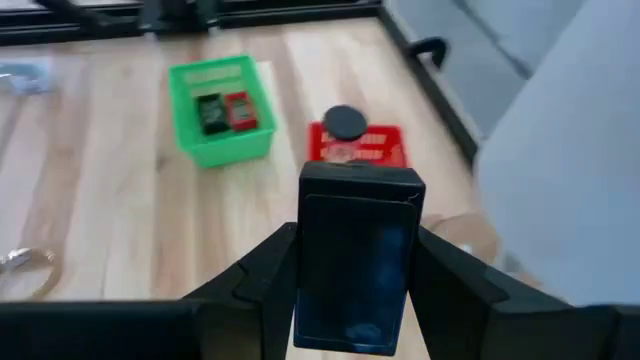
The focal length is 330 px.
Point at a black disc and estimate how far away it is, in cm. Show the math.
Location: (343, 121)
Edge pixels: (323, 123), (366, 123)
Span in pixels = 366 - 323 = 43 px
Actual span ≈ 4.4 cm
Distance = focal length × actual span / span in pixels = 330 × 4.4 / 43 = 33.8 cm
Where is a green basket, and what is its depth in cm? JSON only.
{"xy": [225, 75], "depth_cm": 46.1}
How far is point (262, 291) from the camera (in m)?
0.063
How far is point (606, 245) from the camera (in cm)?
14.1
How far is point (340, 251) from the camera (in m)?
0.093
